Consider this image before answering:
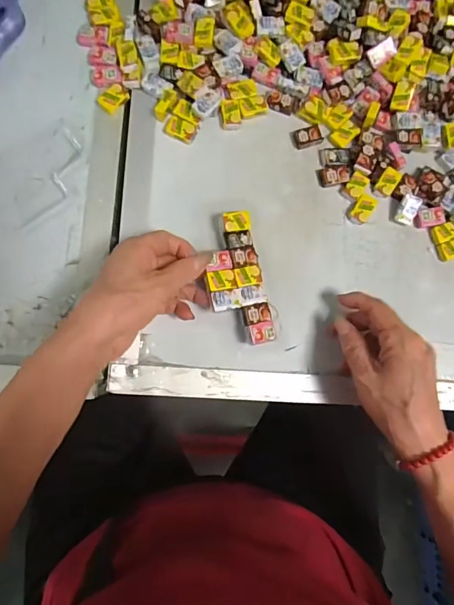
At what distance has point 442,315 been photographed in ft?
1.318

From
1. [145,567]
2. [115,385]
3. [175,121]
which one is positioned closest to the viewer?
[145,567]

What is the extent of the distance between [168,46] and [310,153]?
16.7 centimetres

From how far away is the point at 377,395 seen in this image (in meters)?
0.316

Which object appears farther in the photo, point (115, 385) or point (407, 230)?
point (407, 230)

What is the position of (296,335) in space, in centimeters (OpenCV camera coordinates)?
(6.2, 2.9, 38.5)

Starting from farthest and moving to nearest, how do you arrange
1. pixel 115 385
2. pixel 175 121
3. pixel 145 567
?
pixel 175 121 → pixel 115 385 → pixel 145 567

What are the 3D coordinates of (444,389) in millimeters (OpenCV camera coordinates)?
(195, 78, 388)

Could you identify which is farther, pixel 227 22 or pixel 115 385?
pixel 227 22

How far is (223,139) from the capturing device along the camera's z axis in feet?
1.322

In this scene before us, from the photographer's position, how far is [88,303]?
29.7 cm

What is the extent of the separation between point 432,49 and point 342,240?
7.99 inches

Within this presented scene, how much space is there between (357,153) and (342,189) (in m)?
0.036

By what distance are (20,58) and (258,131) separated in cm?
23.4

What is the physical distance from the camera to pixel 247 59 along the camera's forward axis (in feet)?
1.339

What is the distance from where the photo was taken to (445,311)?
1.324ft

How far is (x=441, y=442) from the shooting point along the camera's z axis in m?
0.299

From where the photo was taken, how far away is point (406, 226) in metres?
0.412

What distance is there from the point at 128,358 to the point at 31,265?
11.8 centimetres

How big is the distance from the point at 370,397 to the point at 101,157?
31.0 centimetres

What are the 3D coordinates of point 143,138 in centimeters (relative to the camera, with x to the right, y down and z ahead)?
(-7.8, -15.3, 40.3)

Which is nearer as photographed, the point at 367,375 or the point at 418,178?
the point at 367,375

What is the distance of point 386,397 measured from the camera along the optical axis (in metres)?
0.312
